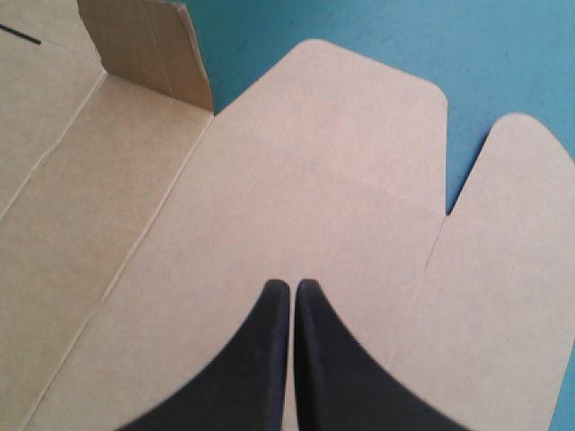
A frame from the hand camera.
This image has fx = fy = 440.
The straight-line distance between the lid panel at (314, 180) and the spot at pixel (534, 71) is 19 centimeters.
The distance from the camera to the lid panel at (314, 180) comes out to 32 centimeters.
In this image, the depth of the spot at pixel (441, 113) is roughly 34 centimeters.
